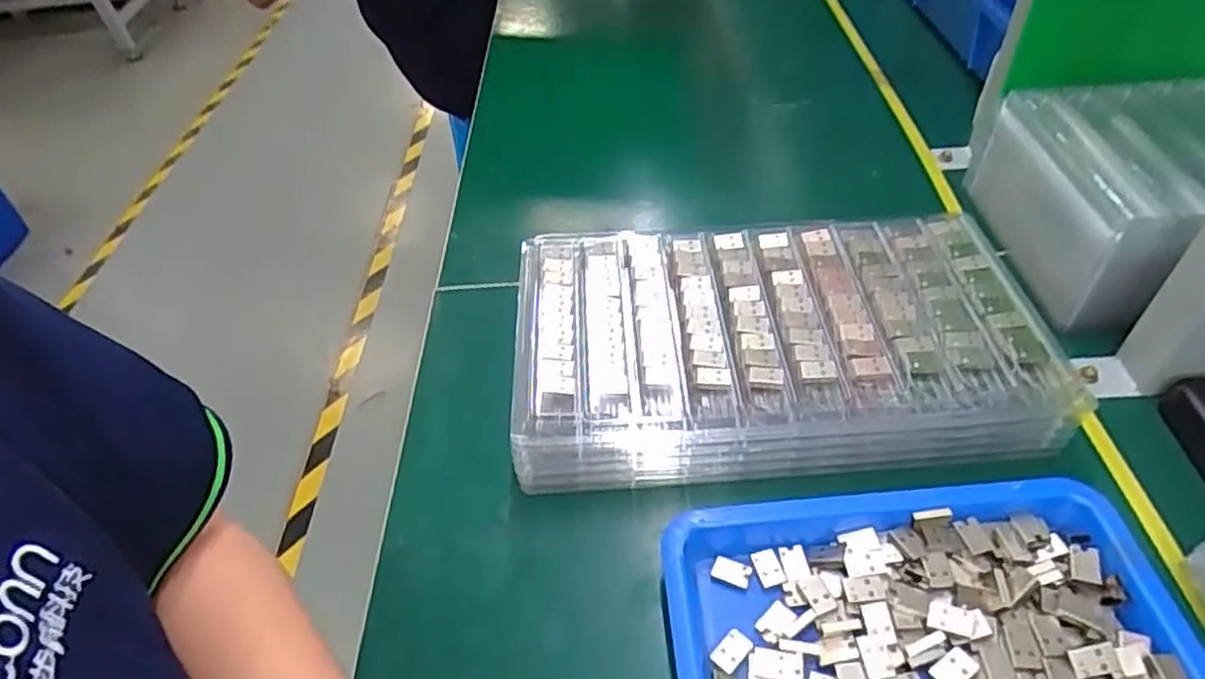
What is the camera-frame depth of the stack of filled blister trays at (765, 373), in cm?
42.4
